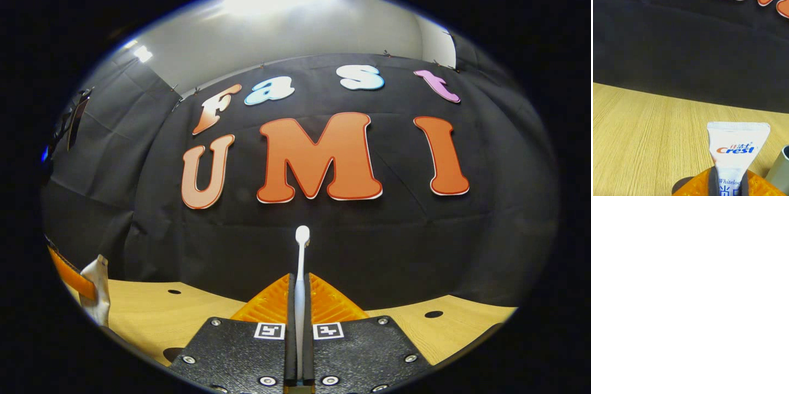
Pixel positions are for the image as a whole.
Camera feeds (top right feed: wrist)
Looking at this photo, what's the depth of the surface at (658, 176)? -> 0.434 metres
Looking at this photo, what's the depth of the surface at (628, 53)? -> 0.786 metres
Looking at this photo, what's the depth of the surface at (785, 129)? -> 0.784 metres
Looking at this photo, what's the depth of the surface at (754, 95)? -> 0.885 metres
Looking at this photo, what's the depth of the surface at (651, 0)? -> 0.658 metres
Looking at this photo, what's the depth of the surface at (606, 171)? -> 0.406 metres
